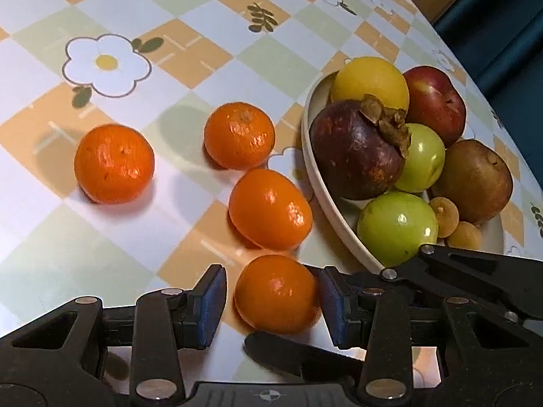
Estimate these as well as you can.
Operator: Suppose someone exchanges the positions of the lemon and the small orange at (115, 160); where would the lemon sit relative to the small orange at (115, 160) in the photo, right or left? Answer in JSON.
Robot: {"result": "left"}
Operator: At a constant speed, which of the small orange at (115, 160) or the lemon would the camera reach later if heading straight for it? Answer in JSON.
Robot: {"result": "the lemon"}
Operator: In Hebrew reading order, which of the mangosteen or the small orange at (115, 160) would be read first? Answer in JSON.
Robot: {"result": "the mangosteen"}
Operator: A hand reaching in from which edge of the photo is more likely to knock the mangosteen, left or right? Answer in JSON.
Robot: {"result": "right"}
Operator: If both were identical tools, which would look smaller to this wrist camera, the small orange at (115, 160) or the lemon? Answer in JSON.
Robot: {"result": "the lemon"}
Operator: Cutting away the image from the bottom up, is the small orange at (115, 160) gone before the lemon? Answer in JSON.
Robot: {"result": "yes"}
